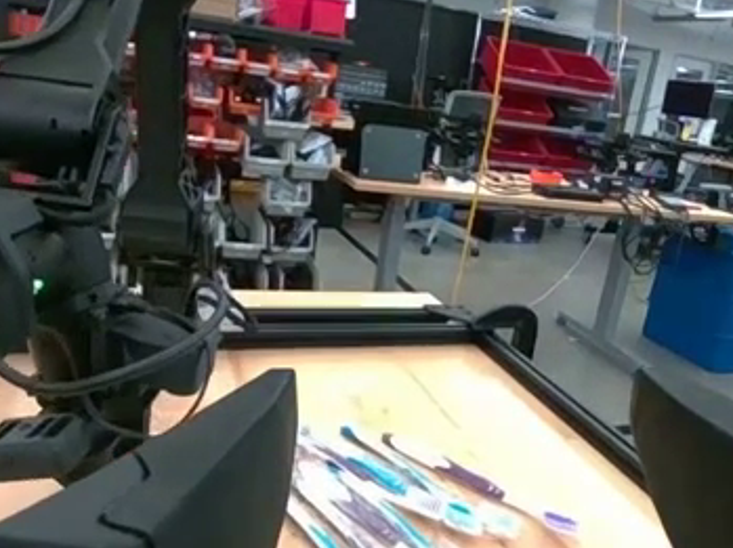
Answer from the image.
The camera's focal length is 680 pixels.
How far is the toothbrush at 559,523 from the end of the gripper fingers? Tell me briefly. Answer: About 43.8 cm.
